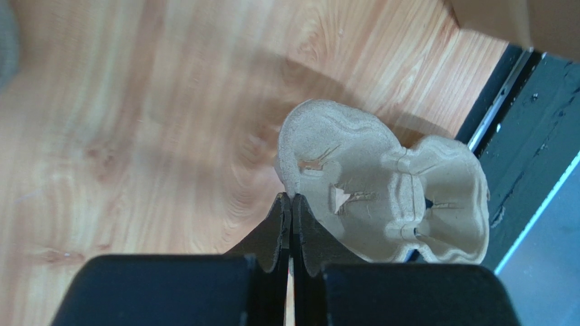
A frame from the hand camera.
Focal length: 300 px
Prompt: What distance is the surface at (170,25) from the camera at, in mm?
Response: Approx. 190mm

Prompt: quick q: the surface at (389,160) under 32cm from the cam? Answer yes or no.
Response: Yes

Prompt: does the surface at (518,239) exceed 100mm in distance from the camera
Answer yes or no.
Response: Yes

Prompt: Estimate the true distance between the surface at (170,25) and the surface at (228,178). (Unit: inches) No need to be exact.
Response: Approx. 5in

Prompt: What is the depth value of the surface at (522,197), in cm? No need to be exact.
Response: Approx. 32cm

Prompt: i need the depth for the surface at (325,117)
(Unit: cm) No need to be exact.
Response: Approx. 17cm

